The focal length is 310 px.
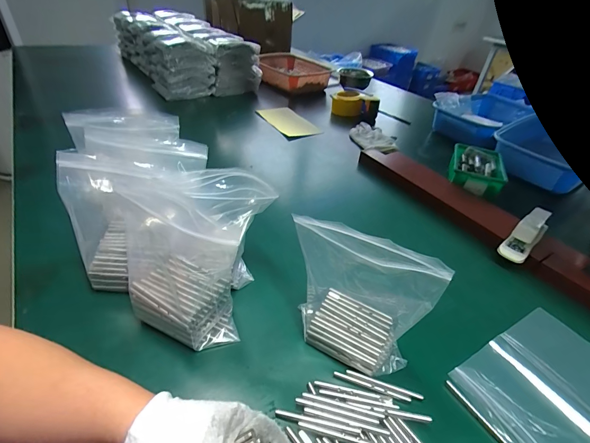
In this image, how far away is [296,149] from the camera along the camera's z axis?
0.799 m

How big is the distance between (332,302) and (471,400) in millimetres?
168

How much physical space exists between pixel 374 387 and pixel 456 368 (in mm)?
98

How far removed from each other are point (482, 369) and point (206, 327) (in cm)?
30.6

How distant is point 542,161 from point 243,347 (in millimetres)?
668

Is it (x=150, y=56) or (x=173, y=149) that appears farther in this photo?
(x=150, y=56)

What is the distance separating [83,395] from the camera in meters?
0.238

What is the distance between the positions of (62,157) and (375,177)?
1.813 ft

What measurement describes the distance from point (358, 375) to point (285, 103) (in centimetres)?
87.9

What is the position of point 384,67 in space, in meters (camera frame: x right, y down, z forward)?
(0.720, -1.238, 2.520)

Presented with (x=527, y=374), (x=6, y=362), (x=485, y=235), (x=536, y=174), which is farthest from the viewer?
(x=536, y=174)

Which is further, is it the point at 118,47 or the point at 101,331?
the point at 118,47

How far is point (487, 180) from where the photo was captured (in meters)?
0.600

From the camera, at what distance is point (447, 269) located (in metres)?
0.246

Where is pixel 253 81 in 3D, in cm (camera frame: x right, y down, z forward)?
(-13.1, -44.5, 100.2)

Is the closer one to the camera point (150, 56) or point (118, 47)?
point (150, 56)

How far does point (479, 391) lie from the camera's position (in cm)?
32.6

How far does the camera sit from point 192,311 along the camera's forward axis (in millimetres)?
316

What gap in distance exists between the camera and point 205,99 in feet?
3.379

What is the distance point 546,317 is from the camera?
41.1cm

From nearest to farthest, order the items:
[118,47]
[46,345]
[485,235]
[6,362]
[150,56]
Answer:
[6,362] → [46,345] → [485,235] → [150,56] → [118,47]

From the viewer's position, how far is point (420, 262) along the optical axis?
25.4cm

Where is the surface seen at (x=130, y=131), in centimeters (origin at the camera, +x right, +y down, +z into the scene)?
(-22.1, -12.1, 42.0)
